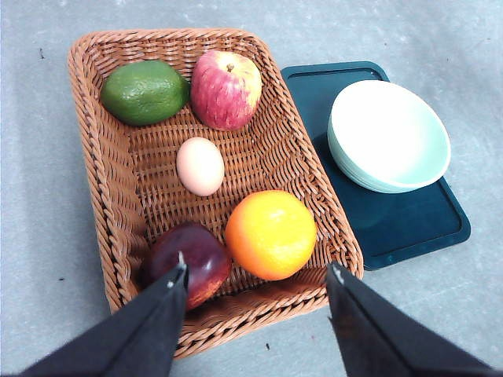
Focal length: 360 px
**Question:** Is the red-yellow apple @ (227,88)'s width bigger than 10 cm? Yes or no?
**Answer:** No

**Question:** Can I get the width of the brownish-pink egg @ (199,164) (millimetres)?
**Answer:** 43 mm or so.

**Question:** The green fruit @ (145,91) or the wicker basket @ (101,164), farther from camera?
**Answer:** That's the green fruit.

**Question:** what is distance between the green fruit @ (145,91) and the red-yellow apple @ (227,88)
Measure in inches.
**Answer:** The distance is about 3.0 in.

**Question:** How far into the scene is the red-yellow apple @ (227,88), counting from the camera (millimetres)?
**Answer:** Somewhere near 331 mm.

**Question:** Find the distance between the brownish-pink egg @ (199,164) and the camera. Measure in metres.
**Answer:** 0.320 m or so.

